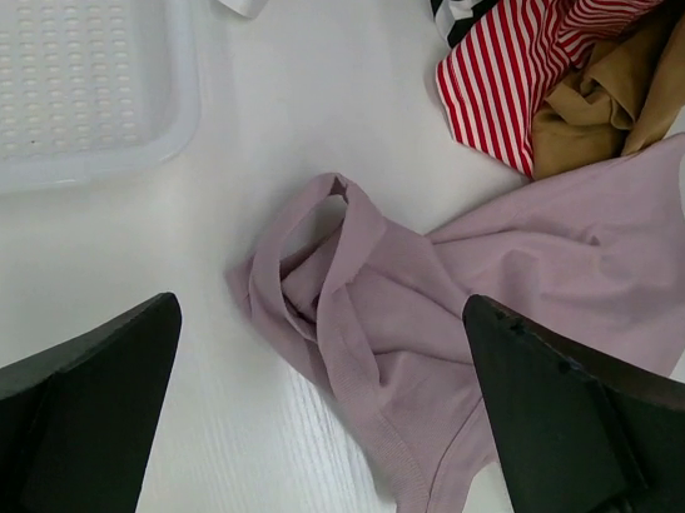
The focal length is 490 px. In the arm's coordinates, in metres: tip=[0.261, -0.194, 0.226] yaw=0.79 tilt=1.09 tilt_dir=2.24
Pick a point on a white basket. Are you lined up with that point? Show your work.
White basket: pixel (64, 61)
Where the gripper would land, going straight down: (266, 331)
Gap right in the image ≈ -0.153 m
Gap up in the image ≈ 0.192 m
Image right, in the arm's axes = (cos(yaw), sin(yaw)) = (cos(0.79), sin(0.79)) = (0.704, 0.710)
Image up, in the arm's axes = (-sin(yaw), cos(yaw)) = (-0.710, 0.704)
Move = gap right * image right + gap up * image up = -0.153 * (0.704, 0.710) + 0.192 * (-0.710, 0.704) = (-0.244, 0.027) m
Target = tip + move = (0.261, -0.194) + (-0.244, 0.027) = (0.017, -0.167) m
Length of the move = sqrt((-0.244)^2 + 0.027^2) = 0.245 m
Lined up (within 0.02 m)? 0.245 >= 0.02, so no
